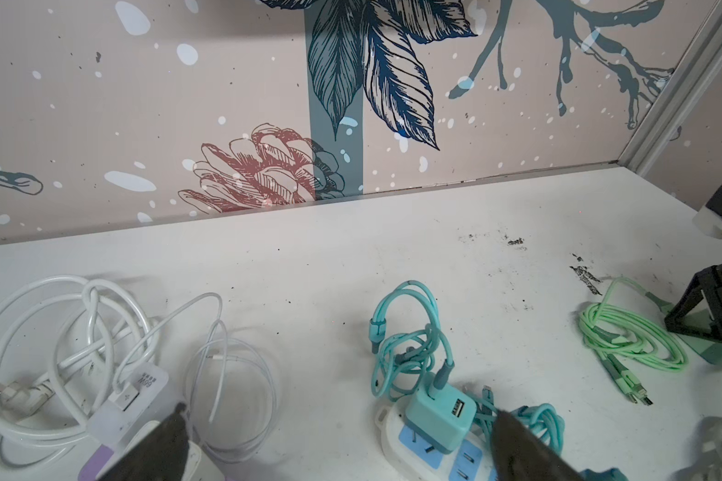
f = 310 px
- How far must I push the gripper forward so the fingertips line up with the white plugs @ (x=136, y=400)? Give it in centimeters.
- Around 8.3 centimeters to go.
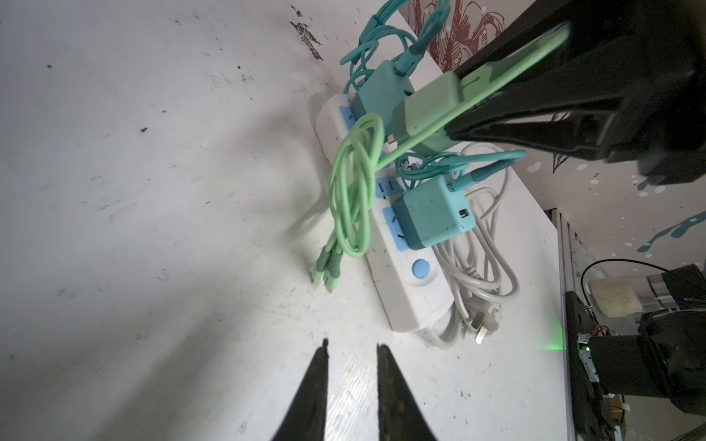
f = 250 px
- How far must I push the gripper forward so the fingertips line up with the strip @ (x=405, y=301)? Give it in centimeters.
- Around 6.7 centimeters to go.
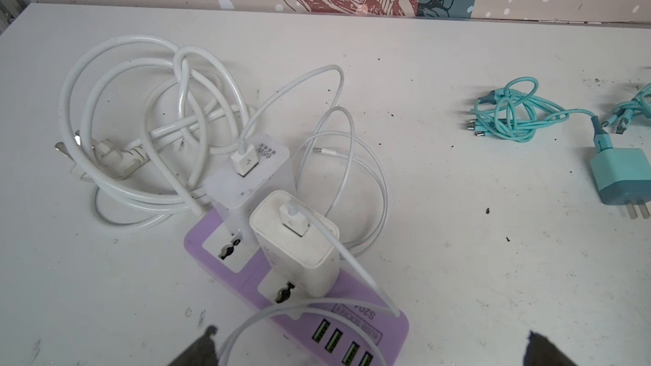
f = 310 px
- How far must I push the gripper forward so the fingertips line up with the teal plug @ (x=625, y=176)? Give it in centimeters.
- Around 18.5 centimeters to go.
